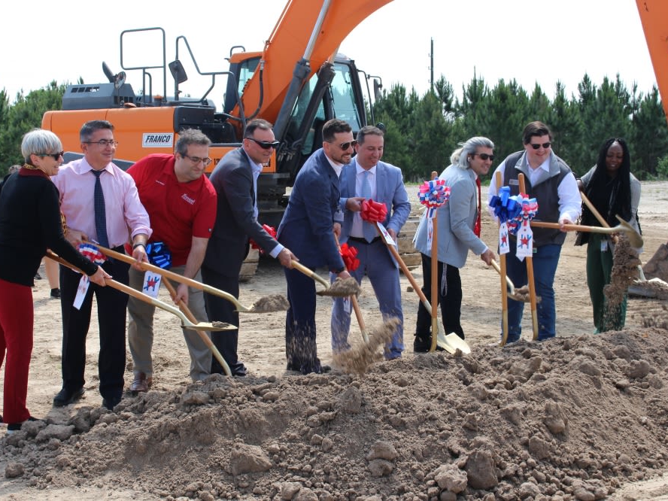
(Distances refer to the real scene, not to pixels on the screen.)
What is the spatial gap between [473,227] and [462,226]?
321 millimetres

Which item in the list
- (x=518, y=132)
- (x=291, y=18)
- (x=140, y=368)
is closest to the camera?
(x=140, y=368)

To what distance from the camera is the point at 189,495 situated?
3752 millimetres

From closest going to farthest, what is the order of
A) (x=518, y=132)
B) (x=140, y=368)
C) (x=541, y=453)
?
(x=541, y=453), (x=140, y=368), (x=518, y=132)

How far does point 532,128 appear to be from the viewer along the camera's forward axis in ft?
19.1

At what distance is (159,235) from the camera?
510cm

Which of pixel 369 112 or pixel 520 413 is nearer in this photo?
pixel 520 413

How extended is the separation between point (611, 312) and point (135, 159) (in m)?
6.10

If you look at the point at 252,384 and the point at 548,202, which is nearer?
the point at 252,384

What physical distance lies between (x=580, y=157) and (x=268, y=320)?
81.7 feet

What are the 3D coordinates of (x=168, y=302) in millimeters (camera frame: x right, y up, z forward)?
(-1912, -594, 8823)

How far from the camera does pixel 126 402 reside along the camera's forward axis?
456cm

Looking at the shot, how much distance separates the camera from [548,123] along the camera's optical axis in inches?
1237

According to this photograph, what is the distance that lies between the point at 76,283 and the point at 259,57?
5779mm

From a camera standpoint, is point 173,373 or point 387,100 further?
point 387,100

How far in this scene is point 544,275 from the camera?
19.5 feet

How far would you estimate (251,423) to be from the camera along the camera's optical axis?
4092mm

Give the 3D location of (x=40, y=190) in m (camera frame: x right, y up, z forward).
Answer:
(-1.65, 0.34, 4.30)

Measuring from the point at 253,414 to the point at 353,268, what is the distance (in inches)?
64.5

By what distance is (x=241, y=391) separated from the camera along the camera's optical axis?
4303mm

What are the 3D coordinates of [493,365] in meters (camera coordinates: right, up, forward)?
(1.00, -0.72, 4.80)

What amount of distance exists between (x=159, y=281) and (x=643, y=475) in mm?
2983

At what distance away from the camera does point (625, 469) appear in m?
3.99
